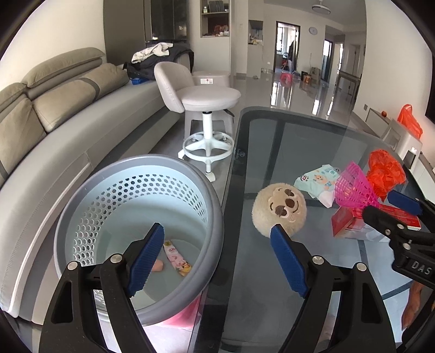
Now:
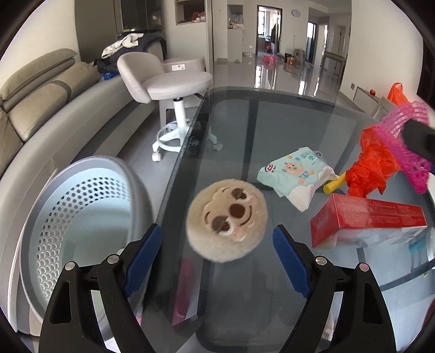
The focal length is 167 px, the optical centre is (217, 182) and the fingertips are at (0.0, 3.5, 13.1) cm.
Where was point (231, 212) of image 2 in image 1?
[286, 203]
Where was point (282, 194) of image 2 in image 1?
[314, 196]
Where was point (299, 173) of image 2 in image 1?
[325, 182]
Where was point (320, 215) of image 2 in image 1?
[339, 212]
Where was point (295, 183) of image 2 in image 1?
[322, 189]
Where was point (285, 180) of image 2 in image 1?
[315, 186]
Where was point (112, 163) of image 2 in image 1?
[175, 161]
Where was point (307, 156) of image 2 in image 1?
[329, 171]
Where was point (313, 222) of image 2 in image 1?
[334, 218]
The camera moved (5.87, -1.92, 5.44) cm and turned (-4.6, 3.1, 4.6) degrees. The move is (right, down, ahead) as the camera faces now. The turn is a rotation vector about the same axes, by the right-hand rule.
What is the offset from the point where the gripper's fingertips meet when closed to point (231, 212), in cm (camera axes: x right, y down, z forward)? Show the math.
Match in image 1: (286, 203)
Lens distortion: too large to triangulate
Depth by eye: about 12.8 cm
Right of the camera = (x - centre x) * depth / focal length = (231 - 217) * 12.8 / 167 = 1.1 cm
Down from the camera = (y - centre y) * depth / focal length = (212 - 182) * 12.8 / 167 = 2.3 cm
Offset = (right, down, depth) - fingertips = (1.1, 2.3, 12.8) - (0.0, 3.5, 13.1) = (1.1, -1.2, -0.3) cm
Is that point where the fingertips would close? maybe
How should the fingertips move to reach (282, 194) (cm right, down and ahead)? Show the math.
Match in image 1: (314, 196)
Lens distortion: too large to triangulate
Depth by eye: about 15.8 cm
Right of the camera: about 6.5 cm
Down from the camera: about 1.2 cm
Offset = (right, down, depth) - fingertips = (6.5, 1.2, 15.8) - (0.0, 3.5, 13.1) = (6.5, -2.3, 2.7) cm
Is that point where the fingertips would close? no
